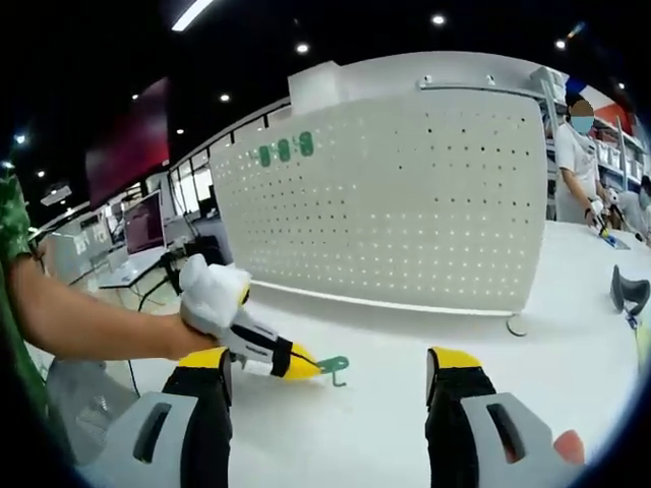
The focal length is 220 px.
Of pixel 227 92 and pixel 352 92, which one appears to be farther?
pixel 227 92

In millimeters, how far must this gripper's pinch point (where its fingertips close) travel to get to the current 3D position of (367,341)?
222

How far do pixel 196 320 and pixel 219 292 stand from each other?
0.143 feet

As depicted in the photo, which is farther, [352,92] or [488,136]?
[352,92]

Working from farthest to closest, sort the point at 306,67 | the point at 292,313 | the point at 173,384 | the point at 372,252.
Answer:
the point at 306,67, the point at 292,313, the point at 372,252, the point at 173,384

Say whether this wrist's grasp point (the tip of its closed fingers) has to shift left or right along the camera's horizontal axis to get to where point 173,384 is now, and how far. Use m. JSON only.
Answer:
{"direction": "left", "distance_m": 0.078}

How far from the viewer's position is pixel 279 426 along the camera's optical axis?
0.196 meters

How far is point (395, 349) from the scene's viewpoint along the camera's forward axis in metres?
0.296

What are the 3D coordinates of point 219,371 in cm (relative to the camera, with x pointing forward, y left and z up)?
(8.2, 5.3, -5.8)

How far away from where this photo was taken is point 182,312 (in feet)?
0.614

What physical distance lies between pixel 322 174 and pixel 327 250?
14.5 cm

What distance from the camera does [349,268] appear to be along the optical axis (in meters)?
0.407

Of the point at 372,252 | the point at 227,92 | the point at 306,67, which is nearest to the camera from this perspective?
the point at 372,252

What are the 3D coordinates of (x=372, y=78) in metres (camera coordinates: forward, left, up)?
(2.083, -0.569, 2.250)

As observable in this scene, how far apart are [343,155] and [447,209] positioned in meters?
0.184

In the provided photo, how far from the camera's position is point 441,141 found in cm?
24.5

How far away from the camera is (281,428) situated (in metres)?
0.193

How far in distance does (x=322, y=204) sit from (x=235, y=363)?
0.319 metres

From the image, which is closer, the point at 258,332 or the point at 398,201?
the point at 258,332

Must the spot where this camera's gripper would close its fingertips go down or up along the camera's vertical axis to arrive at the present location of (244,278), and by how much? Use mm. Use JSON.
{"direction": "up", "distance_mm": 27}

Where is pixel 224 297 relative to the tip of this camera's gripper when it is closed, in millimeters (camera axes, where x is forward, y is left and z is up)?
(61, 113, 11)

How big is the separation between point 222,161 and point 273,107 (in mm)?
3872

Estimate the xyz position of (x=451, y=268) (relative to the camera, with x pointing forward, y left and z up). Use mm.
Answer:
(313, -201, -28)

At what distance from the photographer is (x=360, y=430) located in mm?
182

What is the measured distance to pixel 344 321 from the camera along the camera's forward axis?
38.1 cm

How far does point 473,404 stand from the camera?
0.051 metres

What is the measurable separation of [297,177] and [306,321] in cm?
27.3
